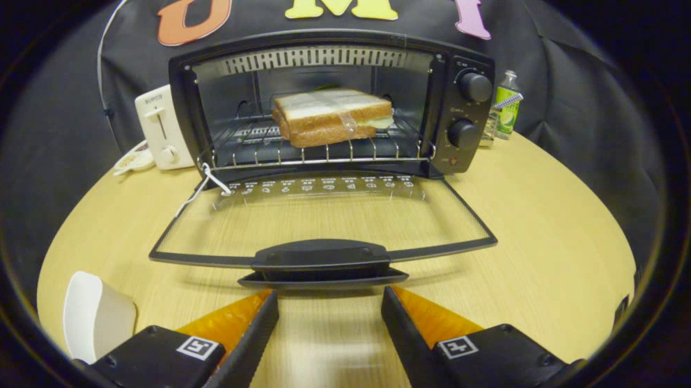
the white pop-up toaster near (161,128) depth from viewpoint (centimeters): 23.1
the spot at (462,151) depth value (centimeters): 23.8
the small green bottle near (510,111) camera distance (centimeters): 37.9
sensor-to-door handle near (320,260) distance (centimeters): 12.2
the white pop-up toaster near (161,128) → the spot at (224,117) length (centimeters): 10.7
the spot at (288,341) depth from viewpoint (centimeters): 11.4
